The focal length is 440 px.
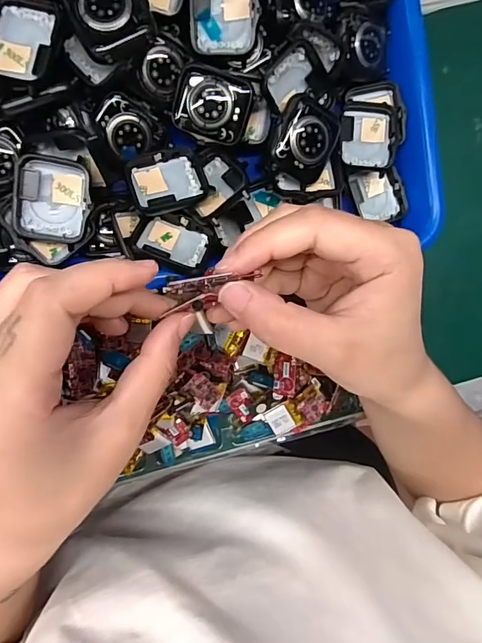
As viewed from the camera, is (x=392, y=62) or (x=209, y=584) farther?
(x=392, y=62)

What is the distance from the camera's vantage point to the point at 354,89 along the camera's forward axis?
283mm

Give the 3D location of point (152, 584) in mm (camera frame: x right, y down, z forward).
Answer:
(-45, 134, 226)

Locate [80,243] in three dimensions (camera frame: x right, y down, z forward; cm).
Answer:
(-8.5, -4.2, 23.8)

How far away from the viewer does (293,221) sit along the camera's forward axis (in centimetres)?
17.3

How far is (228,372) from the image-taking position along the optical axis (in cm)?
27.2

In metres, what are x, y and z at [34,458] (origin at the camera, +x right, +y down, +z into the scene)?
(-0.068, 0.045, 0.146)

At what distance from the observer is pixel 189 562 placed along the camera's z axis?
24.3 cm

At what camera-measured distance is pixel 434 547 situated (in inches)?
9.01

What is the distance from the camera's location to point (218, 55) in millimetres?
252

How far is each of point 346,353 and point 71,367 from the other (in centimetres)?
14.7

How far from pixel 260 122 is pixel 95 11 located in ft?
0.325

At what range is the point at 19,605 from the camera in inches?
9.78

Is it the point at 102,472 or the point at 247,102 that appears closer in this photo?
the point at 102,472

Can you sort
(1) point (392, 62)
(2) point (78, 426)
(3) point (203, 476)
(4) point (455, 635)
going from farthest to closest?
(3) point (203, 476) > (1) point (392, 62) > (4) point (455, 635) > (2) point (78, 426)

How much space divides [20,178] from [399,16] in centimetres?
25.2

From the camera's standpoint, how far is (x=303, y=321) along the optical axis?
17.7cm

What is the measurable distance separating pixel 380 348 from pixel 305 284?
2.05 inches

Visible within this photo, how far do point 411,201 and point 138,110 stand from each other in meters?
0.179

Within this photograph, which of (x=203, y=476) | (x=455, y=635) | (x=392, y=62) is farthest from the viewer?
(x=203, y=476)

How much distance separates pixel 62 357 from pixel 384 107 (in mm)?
252

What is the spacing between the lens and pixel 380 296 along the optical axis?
0.613ft

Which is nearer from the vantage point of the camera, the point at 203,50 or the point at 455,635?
the point at 455,635
